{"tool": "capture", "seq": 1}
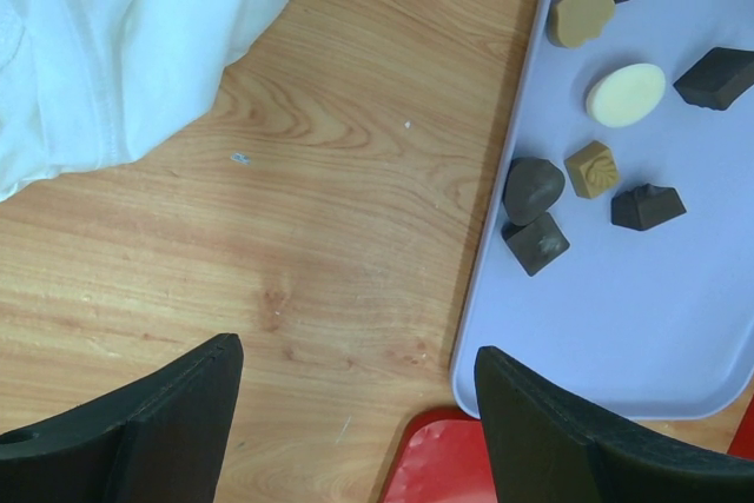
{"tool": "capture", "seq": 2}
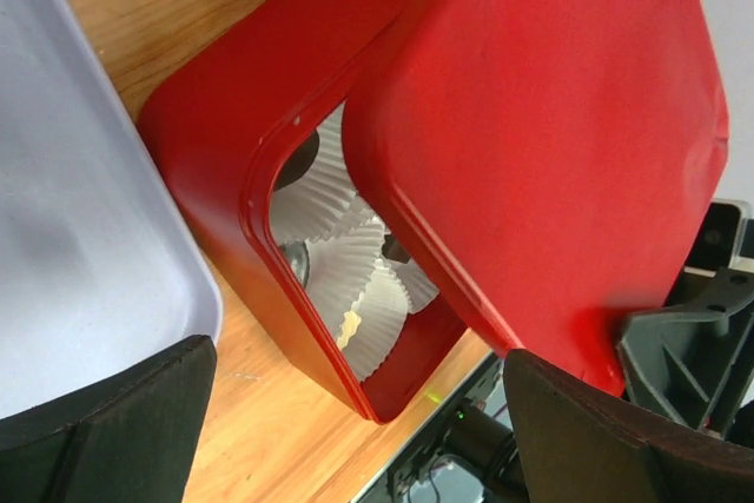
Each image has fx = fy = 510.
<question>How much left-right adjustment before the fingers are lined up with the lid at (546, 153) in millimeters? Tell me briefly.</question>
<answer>About 59 millimetres to the right, I think.</answer>
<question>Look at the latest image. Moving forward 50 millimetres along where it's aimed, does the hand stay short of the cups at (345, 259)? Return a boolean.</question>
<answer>True</answer>
